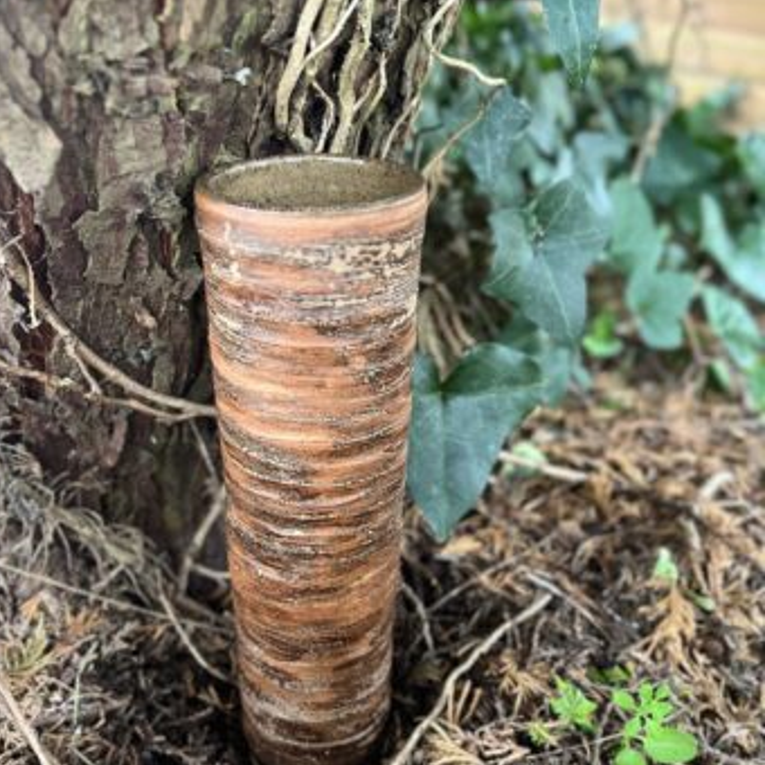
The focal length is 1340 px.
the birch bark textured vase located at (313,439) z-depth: 39.1 cm
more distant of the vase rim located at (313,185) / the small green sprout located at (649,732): The small green sprout
